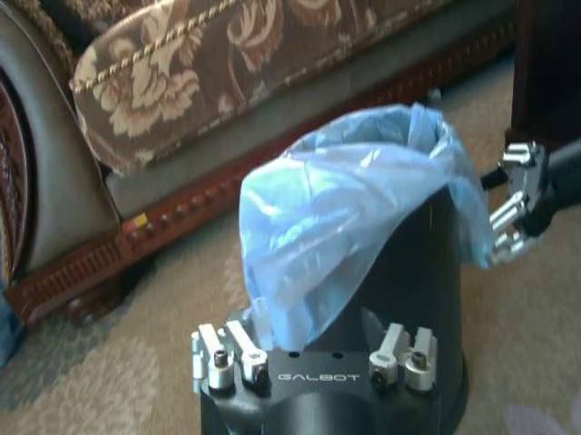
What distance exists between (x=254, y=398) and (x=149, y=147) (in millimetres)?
615

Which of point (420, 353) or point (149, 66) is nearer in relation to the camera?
point (420, 353)

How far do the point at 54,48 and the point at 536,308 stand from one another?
0.967 meters

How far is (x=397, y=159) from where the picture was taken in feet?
0.845

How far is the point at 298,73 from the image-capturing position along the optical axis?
70.8cm

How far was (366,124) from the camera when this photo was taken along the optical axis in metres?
0.392

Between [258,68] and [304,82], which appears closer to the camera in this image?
[258,68]

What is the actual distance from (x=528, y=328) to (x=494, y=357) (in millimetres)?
65

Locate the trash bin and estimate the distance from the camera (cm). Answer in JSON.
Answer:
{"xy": [418, 272], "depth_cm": 28.2}

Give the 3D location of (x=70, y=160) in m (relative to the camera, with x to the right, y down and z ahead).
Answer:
(-0.493, -0.097, 0.642)

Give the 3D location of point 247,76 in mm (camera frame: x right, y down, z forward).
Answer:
(-108, -243, 665)

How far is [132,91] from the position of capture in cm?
59.5

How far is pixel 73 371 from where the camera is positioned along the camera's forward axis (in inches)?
26.01

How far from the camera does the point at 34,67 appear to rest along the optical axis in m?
0.592

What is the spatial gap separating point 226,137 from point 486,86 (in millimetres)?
918

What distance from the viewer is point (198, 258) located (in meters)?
0.837

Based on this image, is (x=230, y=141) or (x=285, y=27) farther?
(x=230, y=141)

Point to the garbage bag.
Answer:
(345,208)

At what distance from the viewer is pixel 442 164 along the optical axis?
26.1 centimetres
